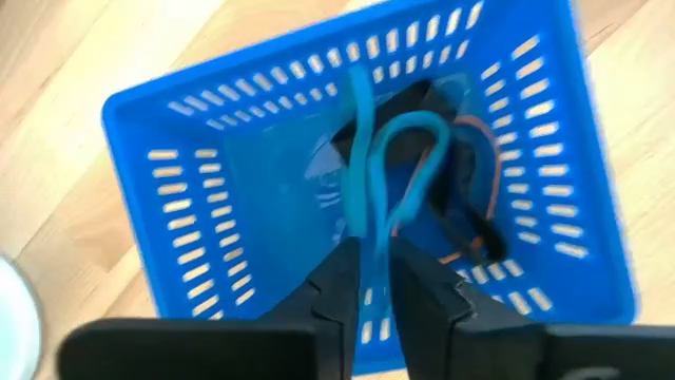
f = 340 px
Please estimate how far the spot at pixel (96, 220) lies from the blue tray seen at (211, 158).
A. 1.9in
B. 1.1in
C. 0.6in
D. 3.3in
D
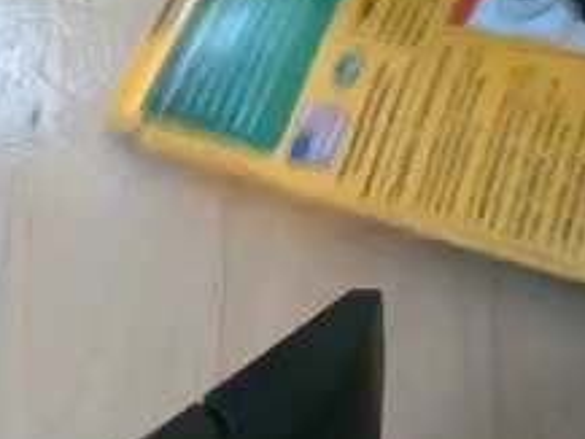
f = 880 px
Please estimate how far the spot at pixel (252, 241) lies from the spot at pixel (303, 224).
0.3in
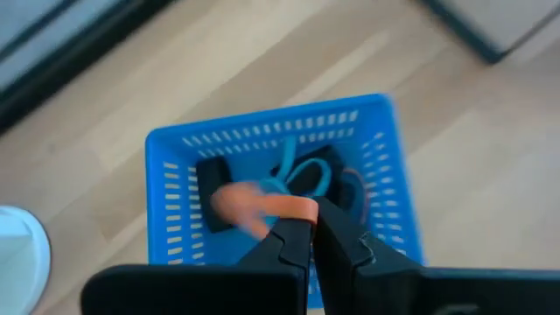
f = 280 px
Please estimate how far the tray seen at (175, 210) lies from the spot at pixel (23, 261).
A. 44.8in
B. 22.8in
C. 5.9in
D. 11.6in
C
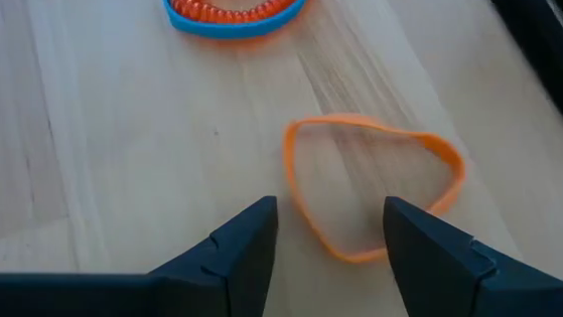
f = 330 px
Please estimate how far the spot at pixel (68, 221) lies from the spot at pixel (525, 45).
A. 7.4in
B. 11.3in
A
